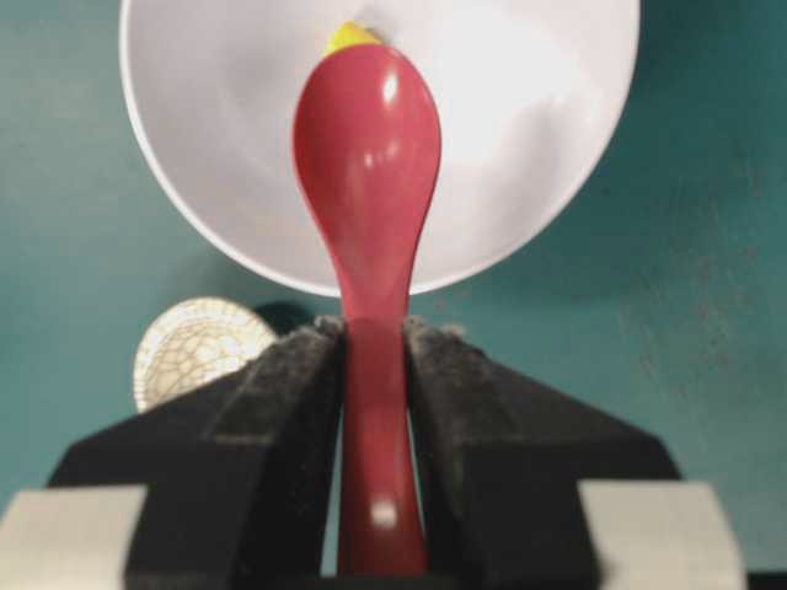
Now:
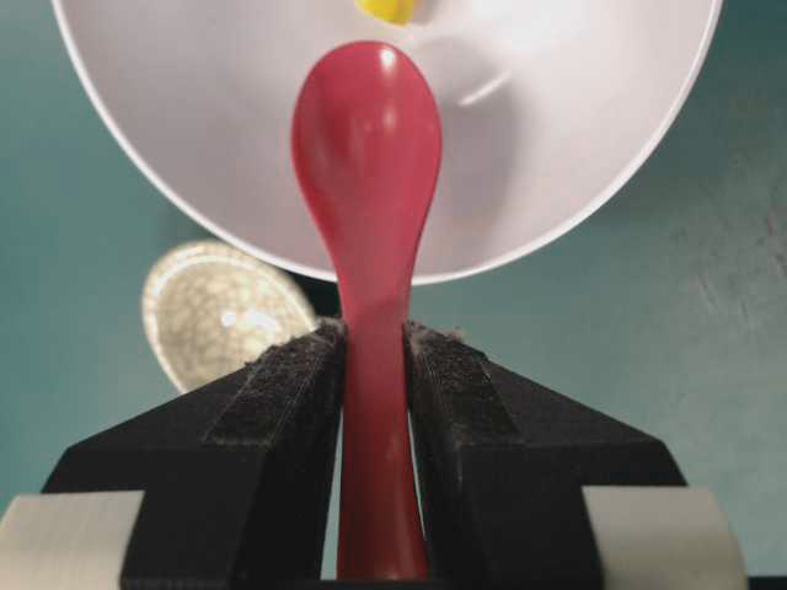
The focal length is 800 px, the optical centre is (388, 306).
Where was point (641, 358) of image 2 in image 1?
hidden
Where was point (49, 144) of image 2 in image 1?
[83, 233]
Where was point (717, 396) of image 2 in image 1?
hidden
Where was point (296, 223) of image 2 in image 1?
[288, 250]
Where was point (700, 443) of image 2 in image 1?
hidden
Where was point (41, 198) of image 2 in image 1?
[63, 283]
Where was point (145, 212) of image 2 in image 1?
[153, 298]
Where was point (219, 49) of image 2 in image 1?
[245, 122]
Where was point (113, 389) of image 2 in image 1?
hidden
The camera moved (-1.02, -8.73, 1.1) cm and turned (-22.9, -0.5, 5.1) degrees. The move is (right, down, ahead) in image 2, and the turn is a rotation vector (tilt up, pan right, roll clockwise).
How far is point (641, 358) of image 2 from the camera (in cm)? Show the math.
Same point in image 1: hidden, so can't triangulate
Depth by eye ≈ 27.2 cm
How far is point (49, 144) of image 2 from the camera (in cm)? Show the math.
Same point in image 1: (83, 233)
Lens distortion: small
Without the rotation = (83, 233) rotated by (22.9, 0.5, -5.1) degrees = (34, -87)
Shift in y = -87 - 144 = -231 px
Pixels from centre = -87 - 306 = -393 px
Depth = (focal length * move down - pixels from centre * move ahead) / shift = (800 * (-8.73) - (-393) * 1.1) / (-231) = (-6984 - (-432.3)) / (-231) = -6551.7 / (-231) = 28.4 cm
